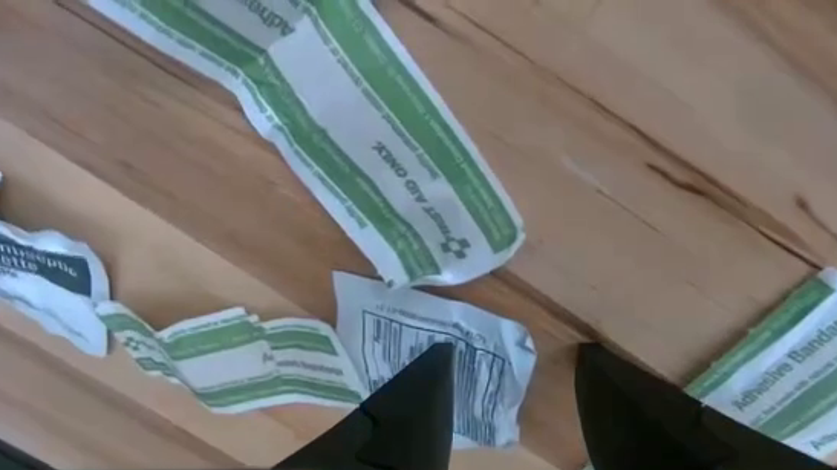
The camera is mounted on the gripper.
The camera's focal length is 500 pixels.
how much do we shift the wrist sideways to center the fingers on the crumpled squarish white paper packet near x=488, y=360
0.8 cm to the left

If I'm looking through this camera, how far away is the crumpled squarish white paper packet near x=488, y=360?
about 11.1 cm

